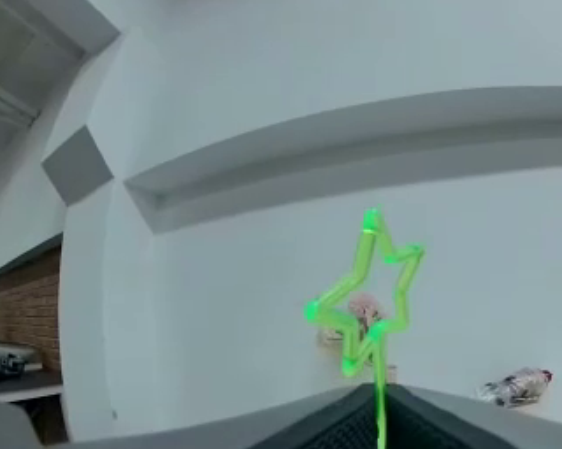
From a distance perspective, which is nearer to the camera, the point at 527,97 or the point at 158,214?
the point at 527,97

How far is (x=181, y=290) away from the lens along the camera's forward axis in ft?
2.995

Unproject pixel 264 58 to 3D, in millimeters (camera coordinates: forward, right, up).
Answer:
(812, -79, 518)

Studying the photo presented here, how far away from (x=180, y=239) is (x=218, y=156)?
0.324 m

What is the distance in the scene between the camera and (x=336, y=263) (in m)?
0.682

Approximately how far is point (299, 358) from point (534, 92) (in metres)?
0.934

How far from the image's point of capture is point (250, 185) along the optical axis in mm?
891

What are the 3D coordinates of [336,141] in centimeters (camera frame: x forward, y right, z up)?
(75.9, 15.0, 24.6)

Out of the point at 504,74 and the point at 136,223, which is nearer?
the point at 504,74

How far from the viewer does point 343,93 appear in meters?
0.635

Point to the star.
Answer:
(367, 279)

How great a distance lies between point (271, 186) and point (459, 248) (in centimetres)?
57.6

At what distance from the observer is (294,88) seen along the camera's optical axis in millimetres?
712

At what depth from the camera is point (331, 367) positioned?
2.015ft

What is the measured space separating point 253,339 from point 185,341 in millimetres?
273

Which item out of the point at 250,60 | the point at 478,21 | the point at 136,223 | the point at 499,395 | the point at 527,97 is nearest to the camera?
the point at 499,395

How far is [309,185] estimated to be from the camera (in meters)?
0.787

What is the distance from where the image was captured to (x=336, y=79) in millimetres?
660
